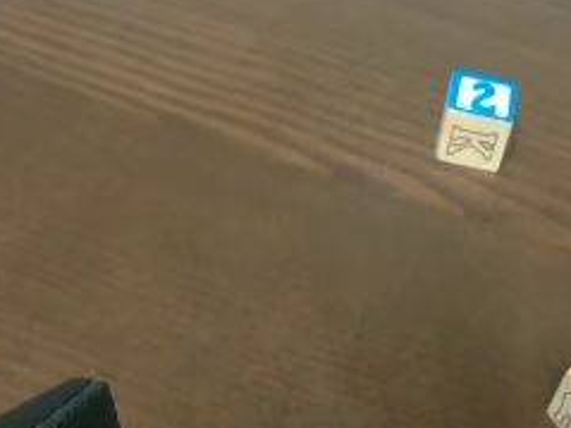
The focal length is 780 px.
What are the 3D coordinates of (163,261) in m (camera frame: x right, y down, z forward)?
(-0.041, 0.017, 0.299)

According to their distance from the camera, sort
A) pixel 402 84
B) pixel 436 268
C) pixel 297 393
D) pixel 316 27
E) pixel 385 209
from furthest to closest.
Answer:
pixel 316 27 > pixel 402 84 > pixel 385 209 > pixel 436 268 > pixel 297 393

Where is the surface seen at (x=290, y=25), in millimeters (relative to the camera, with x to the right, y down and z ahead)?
(3, -98, 408)

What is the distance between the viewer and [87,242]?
0.304 meters

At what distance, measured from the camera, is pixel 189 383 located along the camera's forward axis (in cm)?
26.6

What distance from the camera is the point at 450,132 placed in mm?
328

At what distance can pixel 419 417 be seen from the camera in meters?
0.257

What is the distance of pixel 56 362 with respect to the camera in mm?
271

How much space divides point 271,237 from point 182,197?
3.9 cm

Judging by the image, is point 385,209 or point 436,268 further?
point 385,209

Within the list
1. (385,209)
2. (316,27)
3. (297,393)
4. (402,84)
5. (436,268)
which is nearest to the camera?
(297,393)

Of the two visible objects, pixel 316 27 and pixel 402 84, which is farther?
pixel 316 27

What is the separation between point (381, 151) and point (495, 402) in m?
0.127

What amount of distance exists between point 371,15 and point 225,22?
77 mm

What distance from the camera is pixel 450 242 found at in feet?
1.011

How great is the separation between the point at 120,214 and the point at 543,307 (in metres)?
0.164

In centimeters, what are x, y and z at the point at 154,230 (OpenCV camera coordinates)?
(-4.6, 0.6, 30.8)

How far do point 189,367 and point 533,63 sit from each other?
0.242 m

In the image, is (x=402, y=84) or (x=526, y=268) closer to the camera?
(x=526, y=268)

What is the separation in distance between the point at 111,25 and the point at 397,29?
0.142 meters

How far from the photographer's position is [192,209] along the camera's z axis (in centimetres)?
31.7

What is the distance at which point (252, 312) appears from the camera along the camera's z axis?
285mm

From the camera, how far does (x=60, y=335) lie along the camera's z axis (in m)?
0.277
